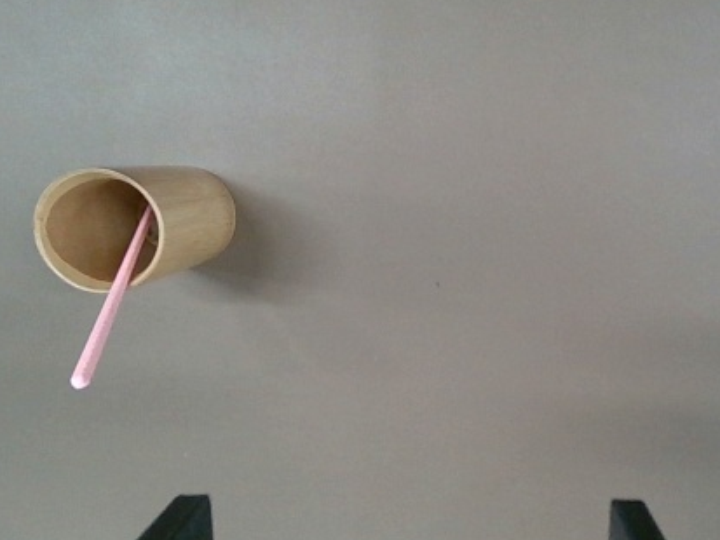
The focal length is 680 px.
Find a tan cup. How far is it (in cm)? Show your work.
Location: (88, 213)
Opposite edges: (35, 233), (234, 224)
Size in pixels = √((234 − 35)² + (233 − 224)²) = 199 px
True size ≈ 13.9 cm
Distance = focal length × true size / size in pixels = 680 × 13.9 / 199 = 47.5 cm
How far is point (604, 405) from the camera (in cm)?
55.7
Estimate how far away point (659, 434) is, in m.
0.559
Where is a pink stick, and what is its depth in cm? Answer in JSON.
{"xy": [93, 352], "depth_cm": 36.6}
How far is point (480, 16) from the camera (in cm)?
51.1
